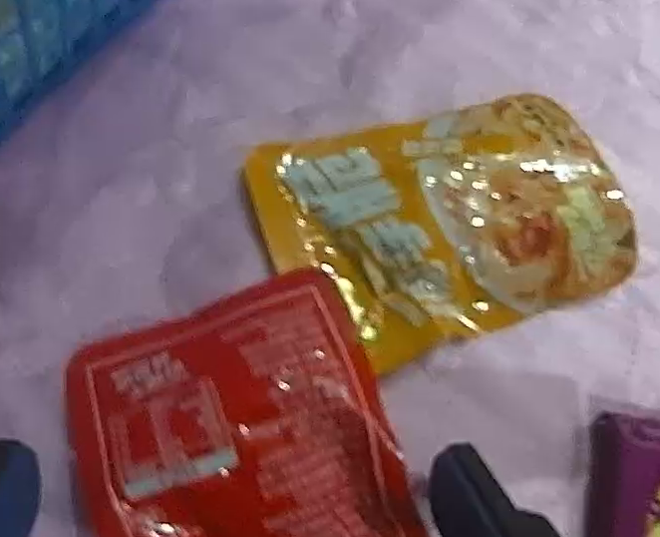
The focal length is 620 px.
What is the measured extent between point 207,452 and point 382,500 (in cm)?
3.5

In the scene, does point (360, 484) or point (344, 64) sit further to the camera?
point (344, 64)

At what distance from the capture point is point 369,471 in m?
0.11

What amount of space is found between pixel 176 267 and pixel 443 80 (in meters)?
0.09

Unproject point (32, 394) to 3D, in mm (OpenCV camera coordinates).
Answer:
(-64, 28, 119)

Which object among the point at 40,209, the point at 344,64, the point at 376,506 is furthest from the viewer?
the point at 344,64

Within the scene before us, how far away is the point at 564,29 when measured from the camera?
18.8 cm

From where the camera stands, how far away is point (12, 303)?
0.13 meters

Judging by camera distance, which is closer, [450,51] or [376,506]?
[376,506]

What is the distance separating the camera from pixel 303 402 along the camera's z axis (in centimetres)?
11.6

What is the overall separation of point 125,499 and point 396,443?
2.14 inches

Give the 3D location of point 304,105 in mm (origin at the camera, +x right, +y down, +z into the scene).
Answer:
(-6, -43, 158)

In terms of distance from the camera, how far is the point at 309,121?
15.6 centimetres

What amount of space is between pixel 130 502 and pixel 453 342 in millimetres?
78

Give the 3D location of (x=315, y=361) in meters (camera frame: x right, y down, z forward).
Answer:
(-0.003, 0.018, 0.119)

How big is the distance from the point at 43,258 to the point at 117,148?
0.03 meters

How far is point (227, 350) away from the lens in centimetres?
11.9

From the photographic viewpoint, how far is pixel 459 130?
0.515 feet

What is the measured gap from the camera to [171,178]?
0.14 meters

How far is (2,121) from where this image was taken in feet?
0.43

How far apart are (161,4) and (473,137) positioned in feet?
0.32

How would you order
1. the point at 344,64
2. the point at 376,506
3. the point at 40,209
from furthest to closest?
the point at 344,64
the point at 40,209
the point at 376,506

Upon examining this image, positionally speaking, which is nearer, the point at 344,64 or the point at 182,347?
the point at 182,347
